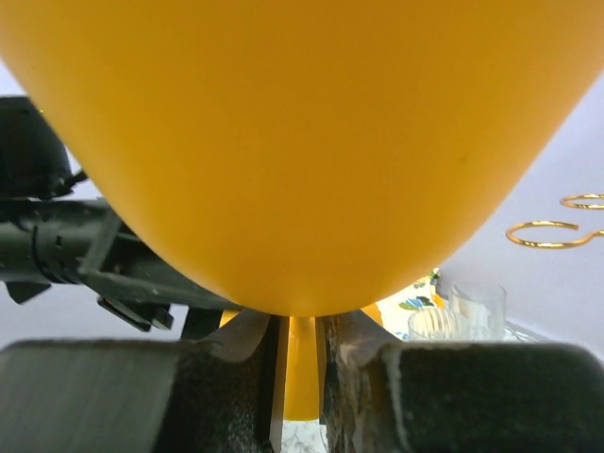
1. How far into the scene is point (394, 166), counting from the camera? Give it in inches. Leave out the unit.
2
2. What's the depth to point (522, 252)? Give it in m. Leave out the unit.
0.65
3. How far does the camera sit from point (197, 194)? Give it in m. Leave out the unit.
0.06
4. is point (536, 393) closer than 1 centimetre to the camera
No.
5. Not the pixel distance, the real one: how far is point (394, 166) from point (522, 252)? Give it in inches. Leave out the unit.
28
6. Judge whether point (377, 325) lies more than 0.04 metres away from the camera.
Yes.
